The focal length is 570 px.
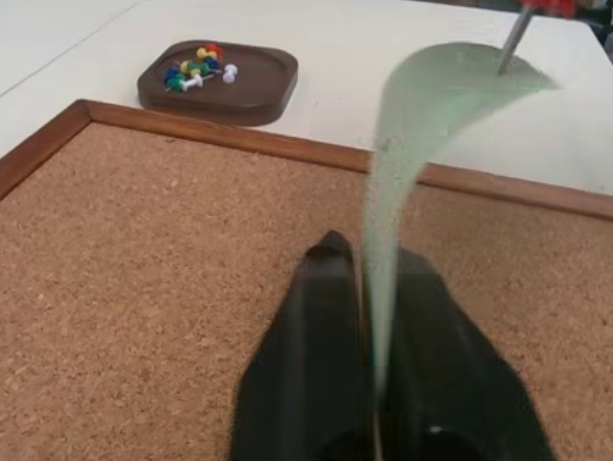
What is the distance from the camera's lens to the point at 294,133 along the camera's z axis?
0.316 metres

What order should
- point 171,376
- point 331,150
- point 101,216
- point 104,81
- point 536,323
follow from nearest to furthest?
1. point 171,376
2. point 536,323
3. point 101,216
4. point 331,150
5. point 104,81

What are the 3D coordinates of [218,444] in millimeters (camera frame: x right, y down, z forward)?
(-24, 58, 156)

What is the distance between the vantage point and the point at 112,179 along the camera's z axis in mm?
249

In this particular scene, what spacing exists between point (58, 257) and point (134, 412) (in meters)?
0.076

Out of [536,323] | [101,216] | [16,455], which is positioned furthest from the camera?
[101,216]

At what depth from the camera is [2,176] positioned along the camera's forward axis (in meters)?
0.242

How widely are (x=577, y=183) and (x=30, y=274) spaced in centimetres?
25.6

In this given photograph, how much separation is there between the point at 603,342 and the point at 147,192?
0.610ft

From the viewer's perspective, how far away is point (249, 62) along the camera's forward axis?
368 millimetres

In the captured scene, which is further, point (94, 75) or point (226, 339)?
point (94, 75)

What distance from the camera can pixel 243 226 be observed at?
0.754 ft

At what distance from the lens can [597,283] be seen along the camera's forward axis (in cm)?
21.7

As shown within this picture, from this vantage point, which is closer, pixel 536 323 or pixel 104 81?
pixel 536 323

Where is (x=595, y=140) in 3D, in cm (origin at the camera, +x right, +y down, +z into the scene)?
(17.1, -5.3, 33.0)

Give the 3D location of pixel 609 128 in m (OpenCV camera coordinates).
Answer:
(0.187, -0.063, 0.344)

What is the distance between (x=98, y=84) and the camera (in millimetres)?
352

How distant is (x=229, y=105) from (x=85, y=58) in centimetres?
13.6

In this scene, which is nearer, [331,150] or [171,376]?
[171,376]

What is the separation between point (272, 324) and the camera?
7.4 cm

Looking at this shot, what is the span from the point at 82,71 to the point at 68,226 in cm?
18.4

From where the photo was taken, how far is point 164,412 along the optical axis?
0.162 meters

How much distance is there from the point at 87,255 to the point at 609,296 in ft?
0.642
